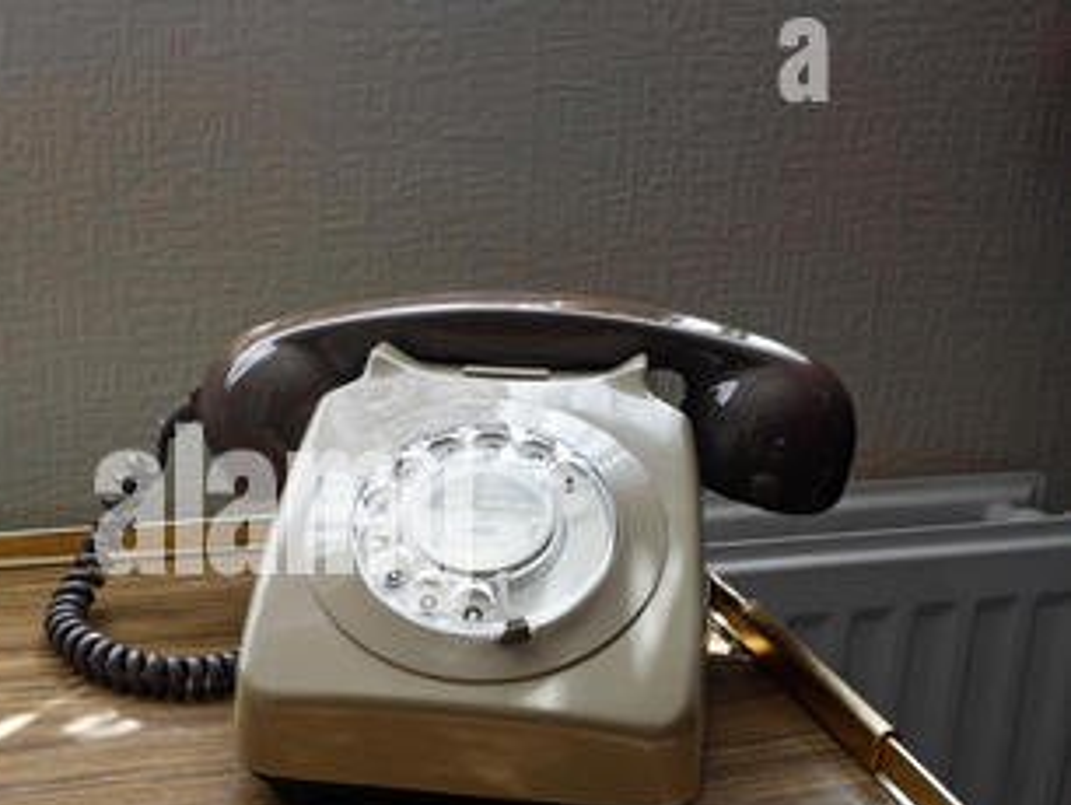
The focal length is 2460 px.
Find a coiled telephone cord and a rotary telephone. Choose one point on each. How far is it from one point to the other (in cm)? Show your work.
Coiled telephone cord: pixel (117, 652), depth ≈ 88.9 cm
Rotary telephone: pixel (488, 540), depth ≈ 81.4 cm
Difference across the image ≈ 13.4 cm
Depth difference = 88.9 − 81.4 = 7.5 cm
Total distance = √(difference across the image² + depth difference²) = √(13.4² + 7.5²) = 15.4 cm
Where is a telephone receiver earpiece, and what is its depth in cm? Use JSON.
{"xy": [722, 372], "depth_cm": 85.8}
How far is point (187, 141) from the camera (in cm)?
99.4
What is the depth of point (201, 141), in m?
0.995
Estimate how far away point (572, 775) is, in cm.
77.2
